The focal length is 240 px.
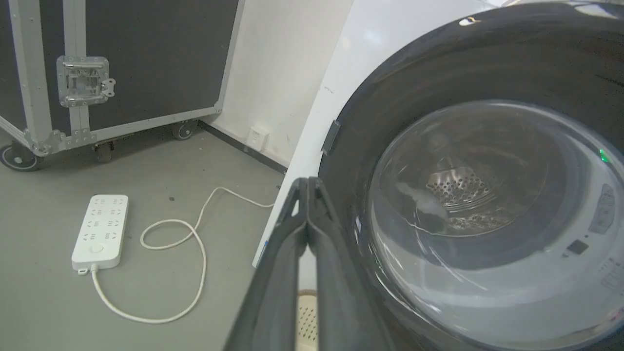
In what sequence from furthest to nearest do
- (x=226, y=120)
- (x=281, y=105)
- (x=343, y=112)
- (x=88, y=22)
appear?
(x=226, y=120) → (x=281, y=105) → (x=88, y=22) → (x=343, y=112)

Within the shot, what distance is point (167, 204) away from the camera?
2.548ft

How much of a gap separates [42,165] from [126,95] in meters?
0.359

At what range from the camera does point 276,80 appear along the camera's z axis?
41.59 inches

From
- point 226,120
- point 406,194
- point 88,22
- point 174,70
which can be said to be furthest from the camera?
point 226,120

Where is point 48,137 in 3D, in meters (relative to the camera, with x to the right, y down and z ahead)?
(-0.658, -0.083, 0.574)

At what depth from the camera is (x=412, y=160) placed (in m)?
0.429

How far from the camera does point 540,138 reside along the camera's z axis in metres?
0.340

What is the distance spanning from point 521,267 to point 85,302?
0.860 meters

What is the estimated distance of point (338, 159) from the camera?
16.95 inches

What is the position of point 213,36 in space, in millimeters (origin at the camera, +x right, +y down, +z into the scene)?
(-375, -523, 923)

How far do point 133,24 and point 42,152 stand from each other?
41.4 cm

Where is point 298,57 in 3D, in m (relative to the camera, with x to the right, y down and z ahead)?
(-0.046, -0.467, 0.988)

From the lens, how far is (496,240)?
16.62 inches

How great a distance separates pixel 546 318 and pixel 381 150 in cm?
42.9

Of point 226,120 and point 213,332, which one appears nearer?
point 213,332

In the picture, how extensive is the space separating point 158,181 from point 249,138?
18.14 inches

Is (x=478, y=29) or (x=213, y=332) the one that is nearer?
(x=478, y=29)

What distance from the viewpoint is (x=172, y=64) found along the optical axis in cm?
81.8

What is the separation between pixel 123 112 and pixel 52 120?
0.625 feet

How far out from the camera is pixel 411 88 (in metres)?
0.361

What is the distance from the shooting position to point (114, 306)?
490 millimetres

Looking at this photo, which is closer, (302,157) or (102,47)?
(302,157)
